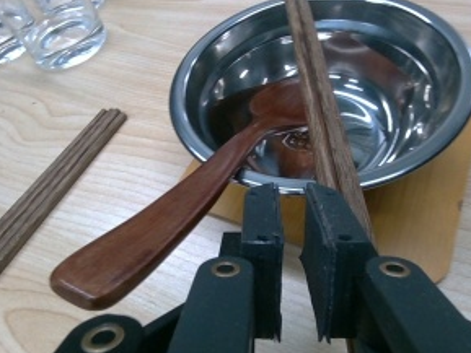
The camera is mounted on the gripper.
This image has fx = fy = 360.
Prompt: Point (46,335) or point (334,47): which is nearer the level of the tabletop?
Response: point (46,335)

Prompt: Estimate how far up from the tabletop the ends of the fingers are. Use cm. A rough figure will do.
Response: 6

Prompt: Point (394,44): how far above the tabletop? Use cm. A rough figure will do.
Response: 4

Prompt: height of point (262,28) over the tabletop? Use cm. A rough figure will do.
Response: 4

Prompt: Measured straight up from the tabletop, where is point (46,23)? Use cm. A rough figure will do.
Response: 4

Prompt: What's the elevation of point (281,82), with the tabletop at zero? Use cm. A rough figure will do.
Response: 2

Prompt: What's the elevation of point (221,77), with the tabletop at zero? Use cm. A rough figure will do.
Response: 3

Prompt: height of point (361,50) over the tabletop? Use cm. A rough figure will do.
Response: 3

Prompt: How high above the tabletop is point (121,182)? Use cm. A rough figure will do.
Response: 0

